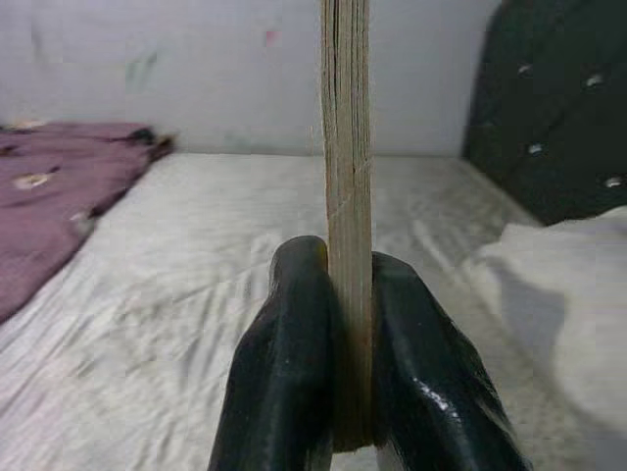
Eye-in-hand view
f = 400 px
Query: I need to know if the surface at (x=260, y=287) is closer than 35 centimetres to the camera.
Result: No
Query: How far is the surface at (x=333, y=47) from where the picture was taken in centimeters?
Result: Approximately 8.0 centimetres
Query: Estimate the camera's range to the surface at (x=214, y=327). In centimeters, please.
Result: Approximately 65.8 centimetres
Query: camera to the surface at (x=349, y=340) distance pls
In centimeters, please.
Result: Approximately 7.6 centimetres
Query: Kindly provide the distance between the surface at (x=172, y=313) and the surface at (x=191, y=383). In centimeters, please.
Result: Approximately 16.1 centimetres
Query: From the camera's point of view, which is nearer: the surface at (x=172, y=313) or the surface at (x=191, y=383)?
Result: The surface at (x=191, y=383)
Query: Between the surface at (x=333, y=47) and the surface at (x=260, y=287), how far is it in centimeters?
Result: Approximately 69.7 centimetres
